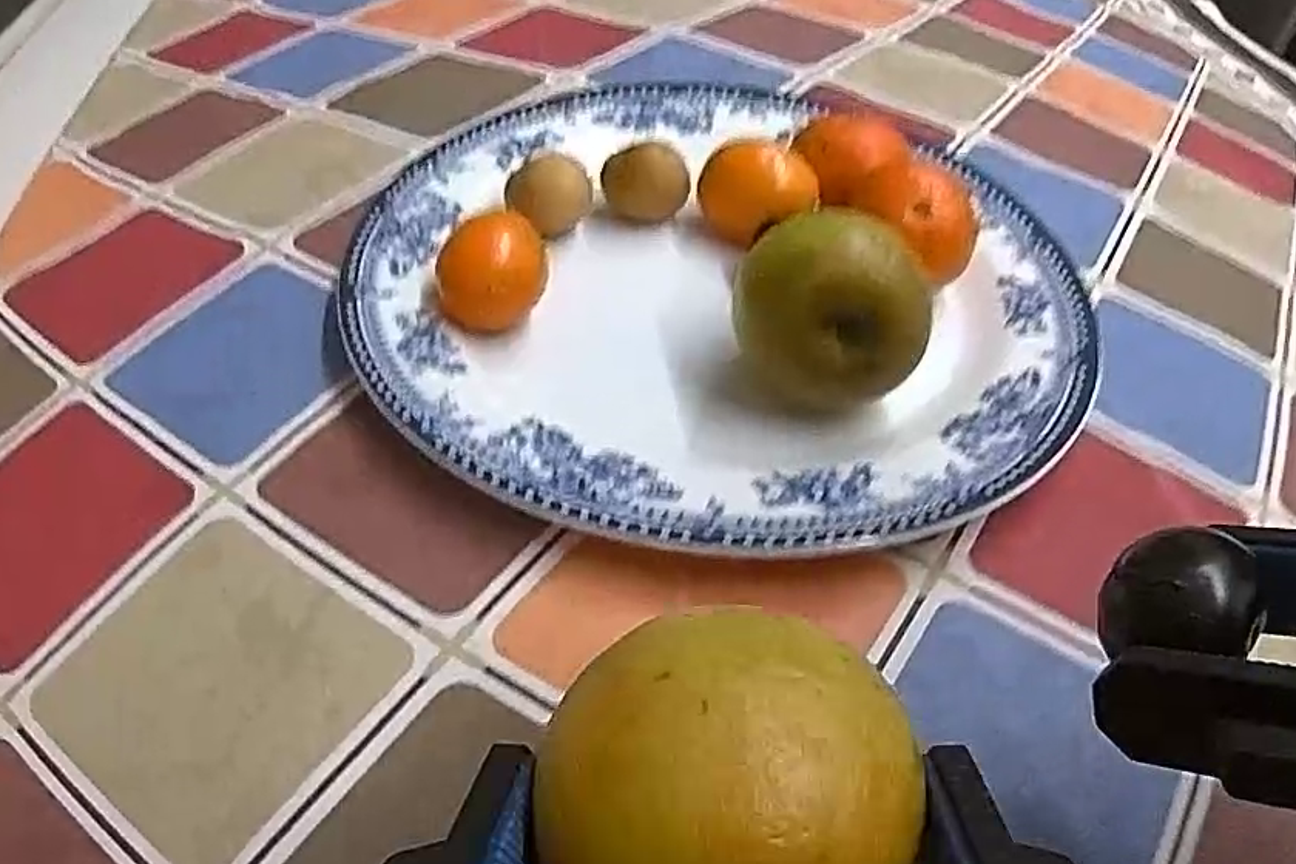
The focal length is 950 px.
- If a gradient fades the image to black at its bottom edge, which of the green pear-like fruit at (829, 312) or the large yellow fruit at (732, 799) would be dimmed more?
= the large yellow fruit
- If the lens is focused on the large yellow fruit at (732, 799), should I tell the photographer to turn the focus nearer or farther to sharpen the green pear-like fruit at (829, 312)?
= farther
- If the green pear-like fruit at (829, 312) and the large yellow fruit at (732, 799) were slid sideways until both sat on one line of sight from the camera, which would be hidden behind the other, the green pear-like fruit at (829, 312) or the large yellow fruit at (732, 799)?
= the green pear-like fruit
